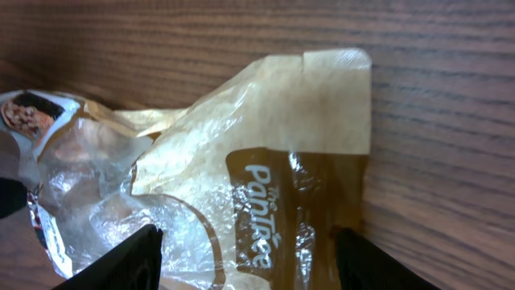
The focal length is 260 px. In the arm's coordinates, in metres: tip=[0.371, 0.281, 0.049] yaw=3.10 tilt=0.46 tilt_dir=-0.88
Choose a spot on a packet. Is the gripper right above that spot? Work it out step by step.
Packet: at (244, 178)
Going straight down, the gripper lands at: (279, 205)
Gap right in the picture ≈ -0.019 m
Gap up in the picture ≈ 0.013 m
Picture right, in the arm's axes = (cos(yaw), sin(yaw)) = (cos(3.10), sin(3.10)) = (-0.999, 0.042)
Picture up, in the arm's axes = (-sin(yaw), cos(yaw)) = (-0.042, -0.999)
Move = gap right × picture right + gap up × picture up = -0.019 × (-0.999, 0.042) + 0.013 × (-0.042, -0.999) = (0.018, -0.014) m
Target = tip + move = (0.371, 0.281) + (0.018, -0.014) = (0.389, 0.267) m
Distance to move = √(0.018² + (-0.014)²) = 0.023 m
Lined up (within 0.02 m)? 0.023 ≥ 0.02, so no
